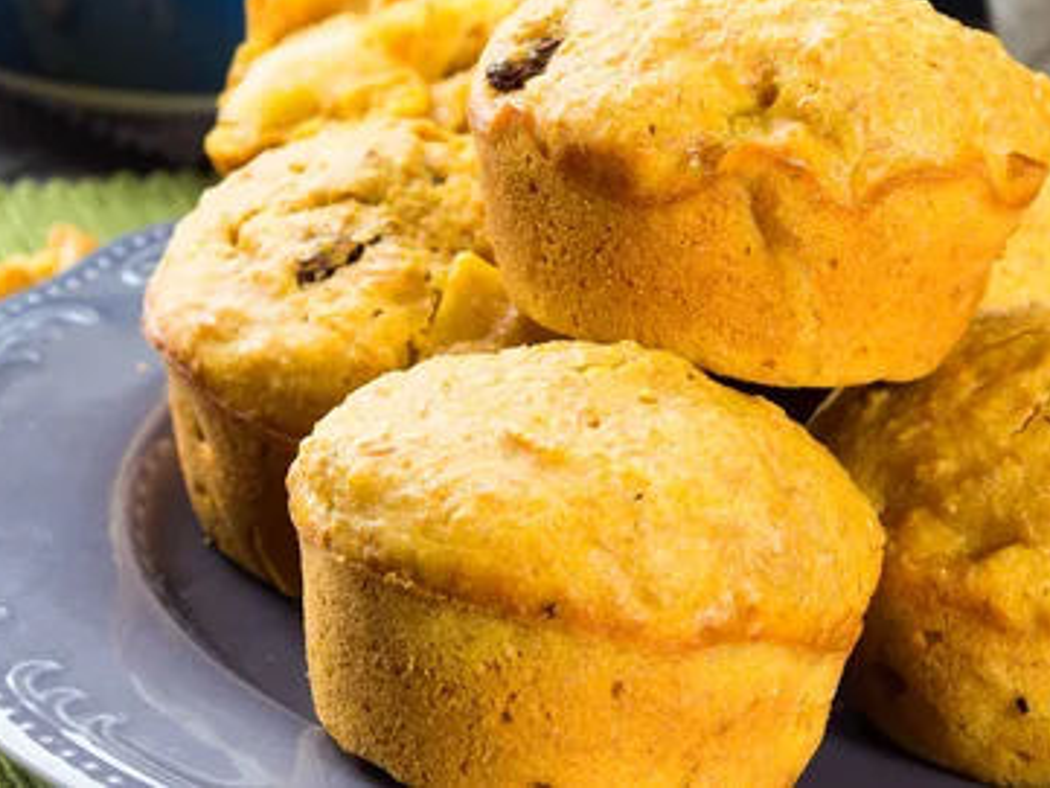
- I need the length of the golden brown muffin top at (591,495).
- Around 0.068 m, longest side.
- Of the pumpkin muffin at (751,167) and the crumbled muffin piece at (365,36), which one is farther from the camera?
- That would be the crumbled muffin piece.
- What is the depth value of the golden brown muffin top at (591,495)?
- Roughly 0.489 m from the viewpoint.
